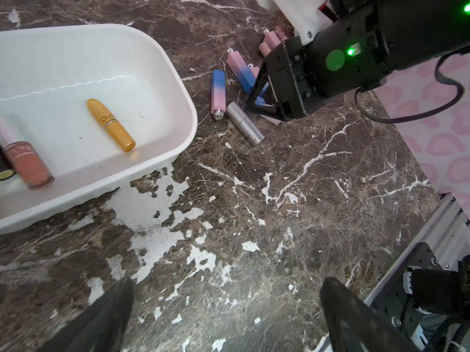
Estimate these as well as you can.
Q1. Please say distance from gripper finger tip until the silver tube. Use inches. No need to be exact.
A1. 10 inches

